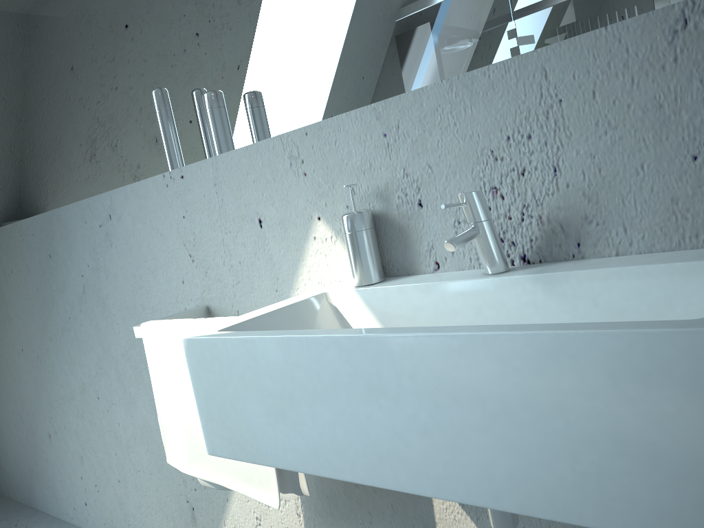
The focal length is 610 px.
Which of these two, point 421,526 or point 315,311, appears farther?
point 421,526

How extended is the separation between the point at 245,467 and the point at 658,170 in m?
0.97

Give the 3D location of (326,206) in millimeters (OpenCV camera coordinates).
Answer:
(-54, -120, 1272)

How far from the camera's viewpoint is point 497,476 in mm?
662

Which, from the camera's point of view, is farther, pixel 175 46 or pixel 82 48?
pixel 82 48

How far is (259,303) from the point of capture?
4.82ft

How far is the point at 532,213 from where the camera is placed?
995mm

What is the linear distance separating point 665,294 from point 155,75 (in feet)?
4.80

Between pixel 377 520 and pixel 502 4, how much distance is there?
1.09 metres

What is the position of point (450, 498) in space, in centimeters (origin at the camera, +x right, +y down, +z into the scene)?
(11, 27, 71)

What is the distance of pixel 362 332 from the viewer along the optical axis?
0.76 metres

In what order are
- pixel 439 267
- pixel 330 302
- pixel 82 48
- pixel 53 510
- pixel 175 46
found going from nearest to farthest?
pixel 439 267 < pixel 330 302 < pixel 175 46 < pixel 82 48 < pixel 53 510

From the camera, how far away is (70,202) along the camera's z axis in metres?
2.20

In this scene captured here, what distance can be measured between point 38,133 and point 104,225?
673 millimetres

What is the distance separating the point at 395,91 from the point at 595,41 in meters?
0.45

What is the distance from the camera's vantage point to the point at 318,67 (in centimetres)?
136

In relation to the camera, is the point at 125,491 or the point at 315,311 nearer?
the point at 315,311

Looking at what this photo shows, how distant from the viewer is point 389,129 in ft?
3.73

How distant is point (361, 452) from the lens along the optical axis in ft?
2.58

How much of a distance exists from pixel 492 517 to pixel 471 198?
1.62 ft

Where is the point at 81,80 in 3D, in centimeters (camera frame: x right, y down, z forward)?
(-88, -60, 198)

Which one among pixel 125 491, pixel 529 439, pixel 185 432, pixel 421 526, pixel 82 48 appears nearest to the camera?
pixel 529 439

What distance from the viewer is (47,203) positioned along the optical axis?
7.58ft
